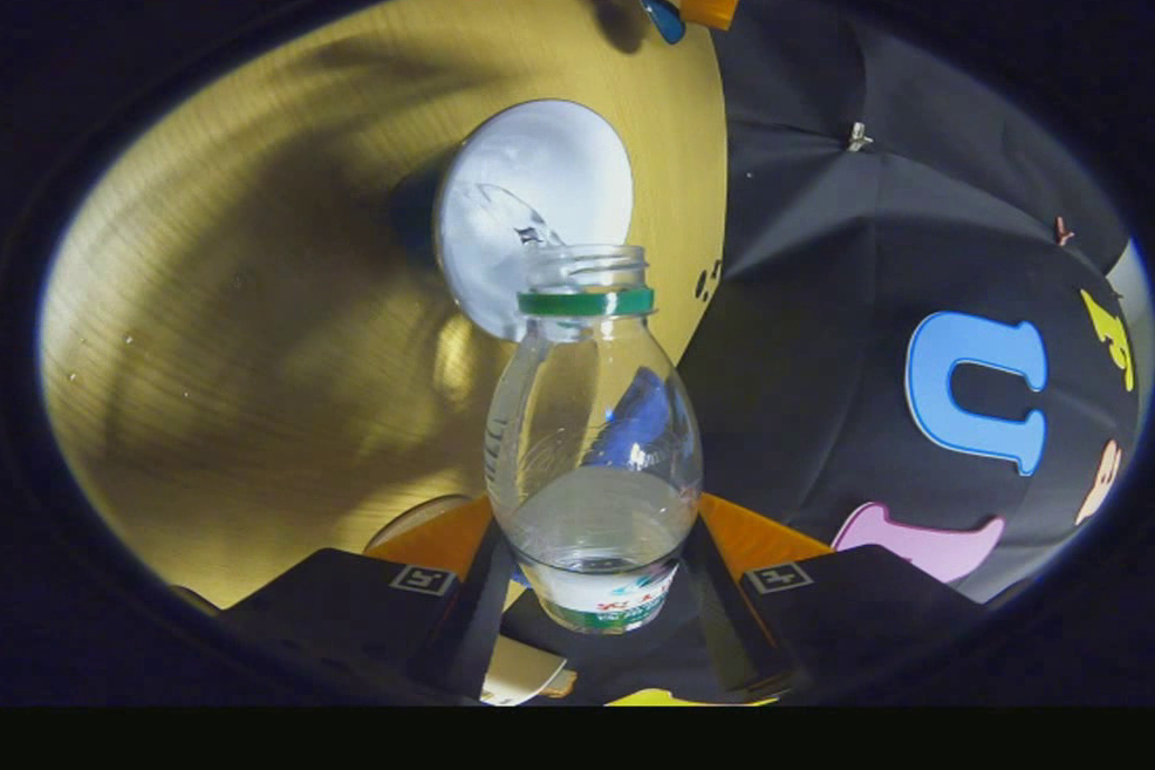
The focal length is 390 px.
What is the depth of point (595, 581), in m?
0.103
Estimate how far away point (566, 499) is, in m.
0.097
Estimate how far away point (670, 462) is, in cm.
9.9
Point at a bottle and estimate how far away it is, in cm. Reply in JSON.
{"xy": [590, 428], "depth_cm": 9.3}
